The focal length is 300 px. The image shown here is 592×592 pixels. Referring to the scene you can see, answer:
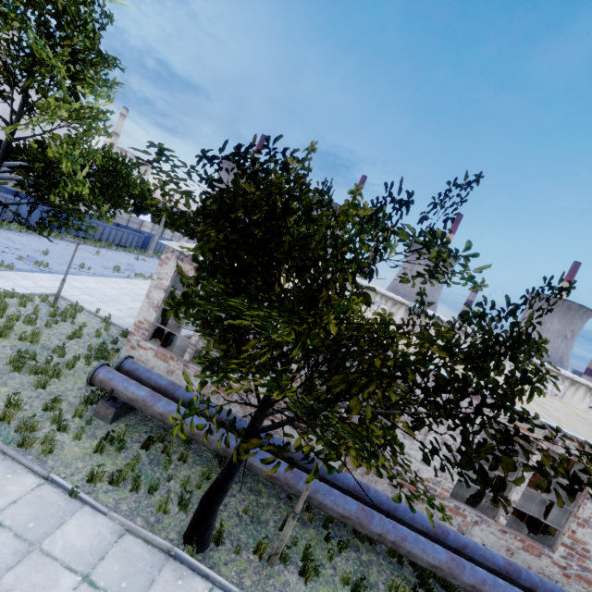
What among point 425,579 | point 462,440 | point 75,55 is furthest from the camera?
point 75,55

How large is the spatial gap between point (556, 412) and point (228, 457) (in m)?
12.9

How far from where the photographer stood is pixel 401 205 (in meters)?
4.25

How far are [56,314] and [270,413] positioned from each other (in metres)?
12.1

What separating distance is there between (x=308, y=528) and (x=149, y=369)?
6.57 meters

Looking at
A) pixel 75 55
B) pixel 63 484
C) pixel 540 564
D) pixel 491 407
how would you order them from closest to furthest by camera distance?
pixel 491 407 → pixel 63 484 → pixel 75 55 → pixel 540 564

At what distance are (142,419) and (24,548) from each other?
4.23 metres

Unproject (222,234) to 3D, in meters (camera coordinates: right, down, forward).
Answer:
(-1.11, -0.93, 4.47)

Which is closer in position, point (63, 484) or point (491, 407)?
point (491, 407)

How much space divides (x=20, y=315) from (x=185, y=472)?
30.0 ft

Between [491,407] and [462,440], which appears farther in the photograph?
[462,440]

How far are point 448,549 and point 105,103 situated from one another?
649 inches

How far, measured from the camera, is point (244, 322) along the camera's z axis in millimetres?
2426

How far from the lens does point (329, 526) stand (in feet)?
27.2

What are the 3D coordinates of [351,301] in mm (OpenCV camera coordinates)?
(614, 56, 3246)

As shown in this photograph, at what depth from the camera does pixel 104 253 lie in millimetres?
29391

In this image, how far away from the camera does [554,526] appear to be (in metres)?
9.97

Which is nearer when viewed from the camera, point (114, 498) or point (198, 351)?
point (114, 498)

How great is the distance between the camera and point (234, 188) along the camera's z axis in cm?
345

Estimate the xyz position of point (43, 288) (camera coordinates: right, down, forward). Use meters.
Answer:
(-13.02, -0.40, 15.23)

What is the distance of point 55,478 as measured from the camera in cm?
614

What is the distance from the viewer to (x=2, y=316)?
36.1 feet

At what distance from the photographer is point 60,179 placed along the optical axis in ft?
27.5
